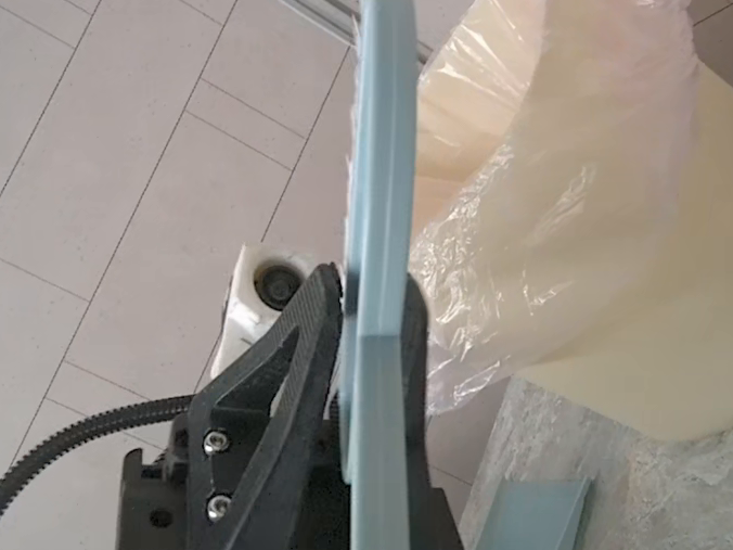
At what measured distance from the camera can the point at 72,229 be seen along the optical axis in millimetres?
728

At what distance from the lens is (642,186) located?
349mm

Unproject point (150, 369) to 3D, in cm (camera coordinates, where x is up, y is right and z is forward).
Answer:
(-9.2, -22.3, 74.5)

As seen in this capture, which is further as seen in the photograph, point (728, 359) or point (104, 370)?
point (104, 370)

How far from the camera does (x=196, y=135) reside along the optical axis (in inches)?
30.47

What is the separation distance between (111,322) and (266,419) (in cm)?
55.9

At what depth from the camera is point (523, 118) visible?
349 mm

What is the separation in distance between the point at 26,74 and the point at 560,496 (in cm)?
63.1

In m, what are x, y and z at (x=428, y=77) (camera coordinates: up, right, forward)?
(0.137, 0.045, 0.549)

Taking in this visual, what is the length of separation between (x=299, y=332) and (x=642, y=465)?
0.453 metres

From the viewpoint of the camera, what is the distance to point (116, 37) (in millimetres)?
753

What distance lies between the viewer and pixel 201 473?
0.722ft

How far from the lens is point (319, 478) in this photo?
0.203 meters

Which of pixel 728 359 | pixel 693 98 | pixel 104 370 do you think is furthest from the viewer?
pixel 104 370

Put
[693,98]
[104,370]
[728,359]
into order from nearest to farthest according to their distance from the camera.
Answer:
[693,98]
[728,359]
[104,370]

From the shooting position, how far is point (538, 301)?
378mm

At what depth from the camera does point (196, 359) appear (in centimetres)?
75.8

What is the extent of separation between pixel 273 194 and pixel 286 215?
0.025m

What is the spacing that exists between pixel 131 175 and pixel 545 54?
0.512 metres

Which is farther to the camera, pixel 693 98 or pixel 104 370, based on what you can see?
pixel 104 370

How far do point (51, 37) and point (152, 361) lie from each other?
322 millimetres

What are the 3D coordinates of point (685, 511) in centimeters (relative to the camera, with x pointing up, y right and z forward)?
(-15.5, 22.1, 50.8)

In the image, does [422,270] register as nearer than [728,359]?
Yes
